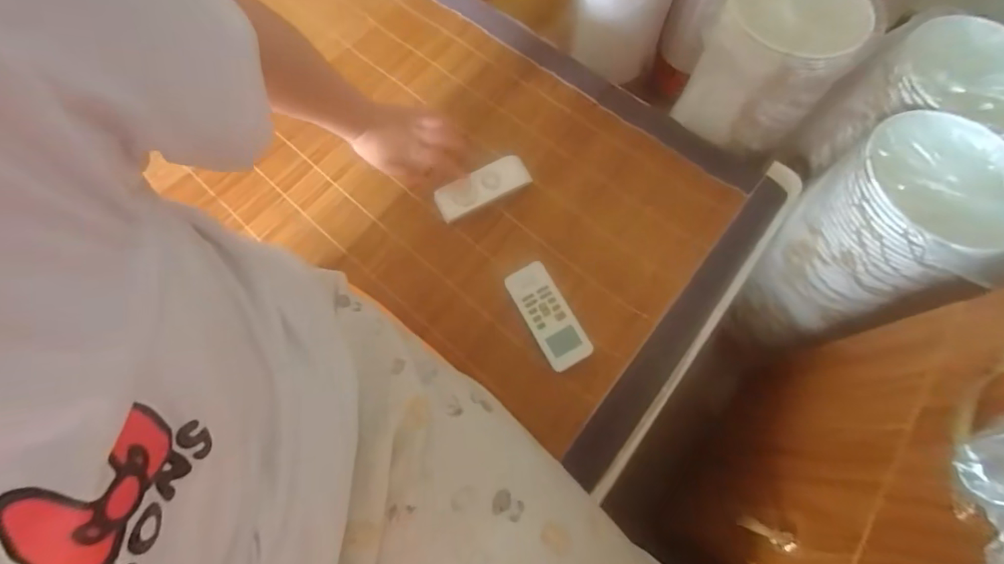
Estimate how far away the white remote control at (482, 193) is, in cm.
67.0
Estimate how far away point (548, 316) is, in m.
0.587
